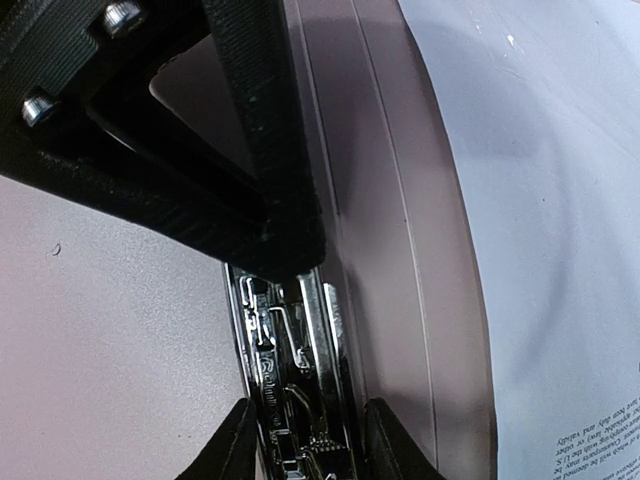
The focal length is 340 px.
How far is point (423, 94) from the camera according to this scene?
0.335 feet

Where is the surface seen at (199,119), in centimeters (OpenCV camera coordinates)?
(-3.7, -4.1, 10.6)

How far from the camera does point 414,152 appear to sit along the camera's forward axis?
10.1 centimetres

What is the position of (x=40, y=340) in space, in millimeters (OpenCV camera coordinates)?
(-107, 40, 102)

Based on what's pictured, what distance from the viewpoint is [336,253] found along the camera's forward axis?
100 mm

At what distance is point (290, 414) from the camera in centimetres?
9.2

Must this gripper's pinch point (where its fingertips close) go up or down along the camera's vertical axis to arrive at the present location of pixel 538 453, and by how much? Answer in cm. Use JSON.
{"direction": "down", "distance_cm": 2.2}

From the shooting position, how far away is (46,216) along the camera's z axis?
0.350 feet

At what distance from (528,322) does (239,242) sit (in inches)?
3.59

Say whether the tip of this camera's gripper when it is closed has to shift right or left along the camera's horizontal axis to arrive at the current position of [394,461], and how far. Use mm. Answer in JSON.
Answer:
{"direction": "right", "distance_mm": 18}

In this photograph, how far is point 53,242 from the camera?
0.346 feet

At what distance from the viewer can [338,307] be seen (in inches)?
3.73

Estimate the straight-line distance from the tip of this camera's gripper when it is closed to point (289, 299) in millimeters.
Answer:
36

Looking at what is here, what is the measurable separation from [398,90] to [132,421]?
146mm

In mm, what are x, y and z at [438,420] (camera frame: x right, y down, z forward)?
(40, 57, 93)

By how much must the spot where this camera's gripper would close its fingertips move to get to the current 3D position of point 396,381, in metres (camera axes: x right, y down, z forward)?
(0.025, -0.010, 0.002)

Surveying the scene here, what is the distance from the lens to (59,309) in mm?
103

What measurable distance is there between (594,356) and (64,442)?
8.16 inches

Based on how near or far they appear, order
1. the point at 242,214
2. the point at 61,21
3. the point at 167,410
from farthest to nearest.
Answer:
the point at 167,410 → the point at 242,214 → the point at 61,21

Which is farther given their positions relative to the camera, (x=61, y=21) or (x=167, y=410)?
(x=167, y=410)

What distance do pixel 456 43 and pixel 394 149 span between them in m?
0.052

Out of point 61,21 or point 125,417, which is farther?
point 125,417

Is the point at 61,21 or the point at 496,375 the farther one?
the point at 496,375

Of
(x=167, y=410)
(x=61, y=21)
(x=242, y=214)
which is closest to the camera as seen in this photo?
(x=61, y=21)

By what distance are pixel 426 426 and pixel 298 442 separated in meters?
0.040

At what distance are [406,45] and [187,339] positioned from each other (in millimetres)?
123

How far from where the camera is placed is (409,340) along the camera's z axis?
0.315 feet
